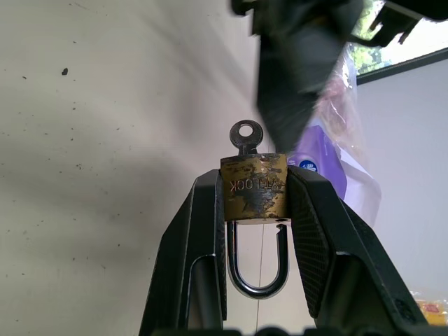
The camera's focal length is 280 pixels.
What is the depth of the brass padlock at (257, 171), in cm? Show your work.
True span ≈ 2.2 cm
Edges: (220, 173), (286, 170)
Span in the image = √((286 - 220)² + (173 - 170)²) = 66 px
Distance from the camera = focal length × true span / span in the image = 280 × 2.2 / 66 = 9.3 cm
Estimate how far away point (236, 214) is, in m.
0.09
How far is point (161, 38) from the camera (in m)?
0.20
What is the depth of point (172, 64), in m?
0.21
